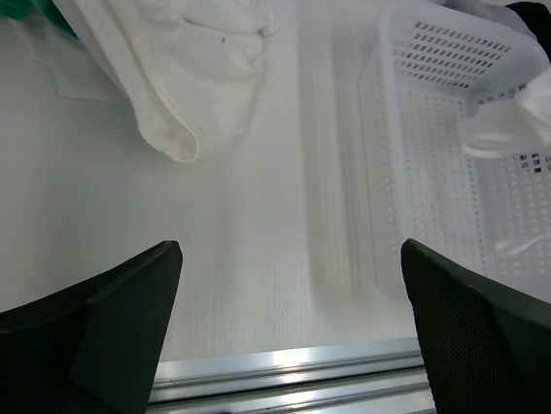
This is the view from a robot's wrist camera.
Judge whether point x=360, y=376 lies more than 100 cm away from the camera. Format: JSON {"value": false}
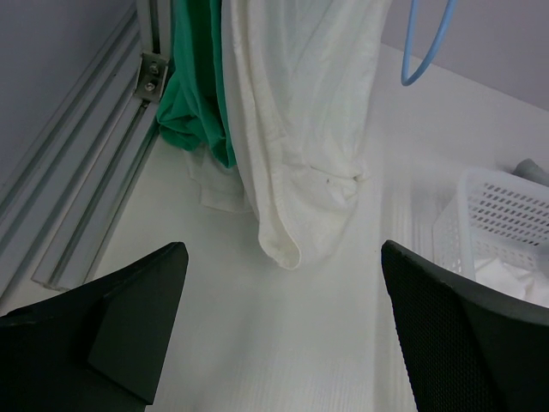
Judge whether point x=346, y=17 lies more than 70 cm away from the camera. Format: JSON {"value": false}
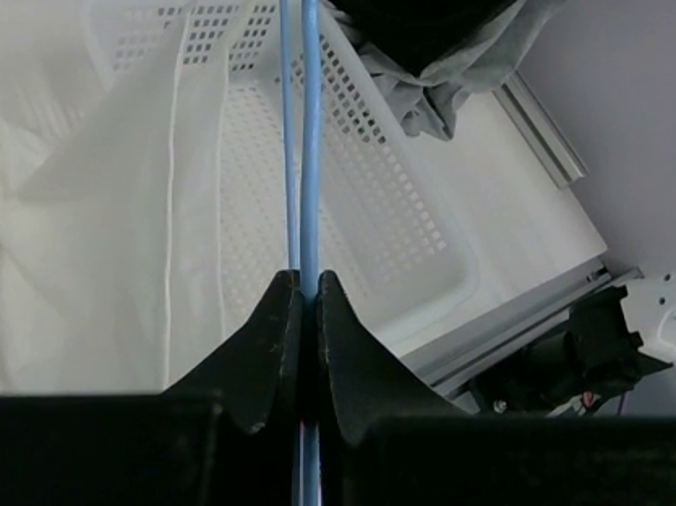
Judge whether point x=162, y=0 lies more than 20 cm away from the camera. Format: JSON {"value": true}
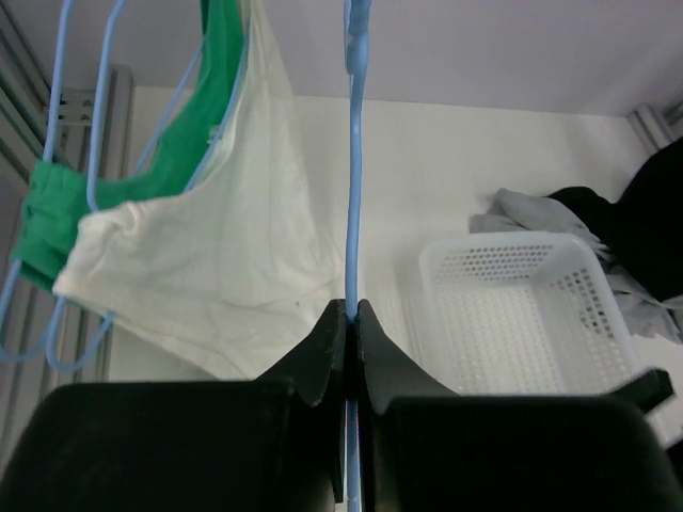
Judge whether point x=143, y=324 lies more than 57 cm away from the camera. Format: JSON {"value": false}
